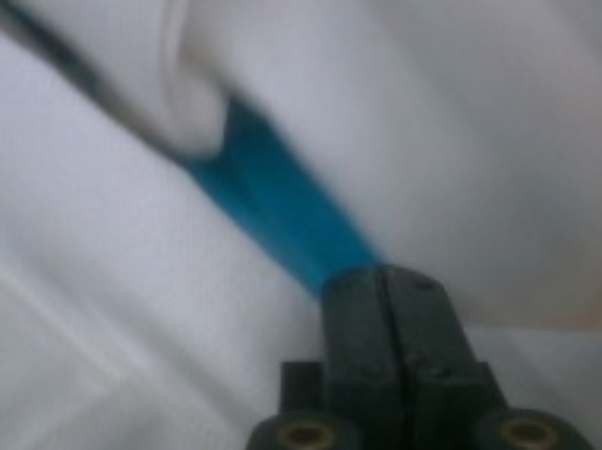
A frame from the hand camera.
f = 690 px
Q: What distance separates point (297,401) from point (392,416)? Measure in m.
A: distance from point (297,401) to point (392,416) is roughly 0.014m
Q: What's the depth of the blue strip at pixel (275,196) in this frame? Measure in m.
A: As far as I can tell, the blue strip at pixel (275,196) is 0.175m from the camera.
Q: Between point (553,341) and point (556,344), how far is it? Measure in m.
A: As the crow flies, point (556,344) to point (553,341) is 0.001m.
